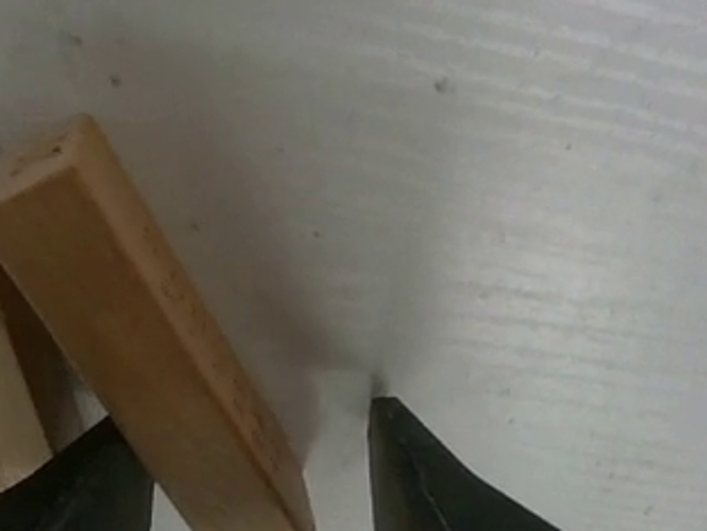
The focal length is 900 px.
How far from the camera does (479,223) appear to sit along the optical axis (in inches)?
5.34

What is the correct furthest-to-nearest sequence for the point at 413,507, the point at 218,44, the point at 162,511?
1. the point at 162,511
2. the point at 218,44
3. the point at 413,507

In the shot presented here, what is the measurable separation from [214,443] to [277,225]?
0.033 m

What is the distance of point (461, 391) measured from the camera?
15.1 cm

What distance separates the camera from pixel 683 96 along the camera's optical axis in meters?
0.127

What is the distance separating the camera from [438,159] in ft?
0.427

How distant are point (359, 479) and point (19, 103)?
0.086 meters

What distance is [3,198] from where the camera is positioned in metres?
0.108

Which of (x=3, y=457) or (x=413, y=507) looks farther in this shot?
(x=3, y=457)

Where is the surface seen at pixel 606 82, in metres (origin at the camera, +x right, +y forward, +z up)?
(0.034, 0.126, 0.025)

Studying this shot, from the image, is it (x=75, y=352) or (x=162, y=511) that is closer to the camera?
(x=75, y=352)

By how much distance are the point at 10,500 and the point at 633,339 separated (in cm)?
9.8

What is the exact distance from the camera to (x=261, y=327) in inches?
5.63

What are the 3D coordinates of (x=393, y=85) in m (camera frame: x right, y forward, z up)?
(0.005, 0.125, 0.025)

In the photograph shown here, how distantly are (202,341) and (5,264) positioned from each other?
30 millimetres

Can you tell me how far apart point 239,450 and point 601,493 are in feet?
0.242

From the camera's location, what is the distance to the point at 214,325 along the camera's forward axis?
0.138 m

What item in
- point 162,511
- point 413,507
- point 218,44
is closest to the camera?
point 413,507

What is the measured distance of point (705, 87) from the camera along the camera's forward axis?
0.416ft

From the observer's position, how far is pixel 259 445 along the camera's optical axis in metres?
0.132

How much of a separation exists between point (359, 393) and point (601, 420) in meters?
0.042

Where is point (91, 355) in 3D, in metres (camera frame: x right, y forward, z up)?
(-0.035, 0.117, -0.012)

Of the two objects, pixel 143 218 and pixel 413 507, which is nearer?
pixel 413 507
